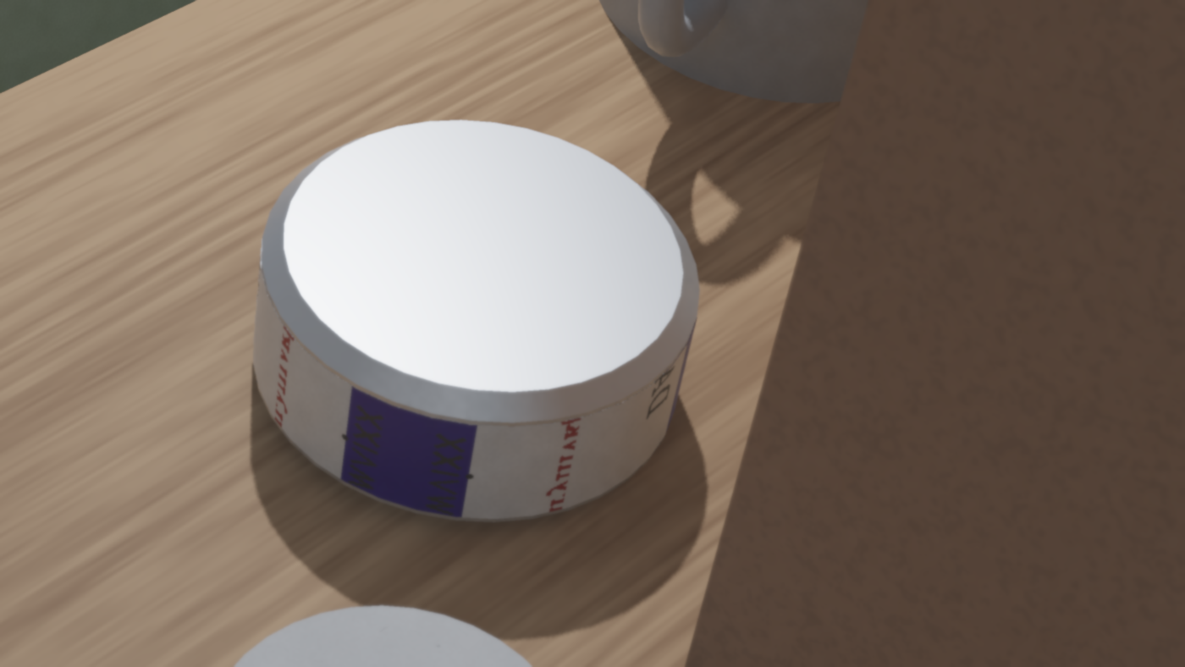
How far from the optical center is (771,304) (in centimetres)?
54.6

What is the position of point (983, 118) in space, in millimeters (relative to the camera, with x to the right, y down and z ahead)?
(53, -29, 346)

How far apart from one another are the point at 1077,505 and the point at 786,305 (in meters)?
0.053

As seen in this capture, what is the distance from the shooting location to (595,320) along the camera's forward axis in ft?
1.583

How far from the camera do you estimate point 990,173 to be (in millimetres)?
350

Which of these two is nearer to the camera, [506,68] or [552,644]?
[552,644]

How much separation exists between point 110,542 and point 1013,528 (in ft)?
0.580

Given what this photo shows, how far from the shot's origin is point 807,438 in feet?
1.308

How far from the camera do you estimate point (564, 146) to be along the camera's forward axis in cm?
51.8

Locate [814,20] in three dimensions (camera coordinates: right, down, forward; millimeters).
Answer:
(50, -71, 582)

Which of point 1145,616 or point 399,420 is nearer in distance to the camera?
point 1145,616

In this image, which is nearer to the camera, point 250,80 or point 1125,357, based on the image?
point 1125,357

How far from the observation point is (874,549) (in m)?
0.401

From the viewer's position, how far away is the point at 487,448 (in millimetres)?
469

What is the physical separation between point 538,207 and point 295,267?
0.171 feet

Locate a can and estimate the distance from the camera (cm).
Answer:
[472,320], 47.7 cm

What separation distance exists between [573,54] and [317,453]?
5.97 inches

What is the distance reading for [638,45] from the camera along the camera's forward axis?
1.982 ft
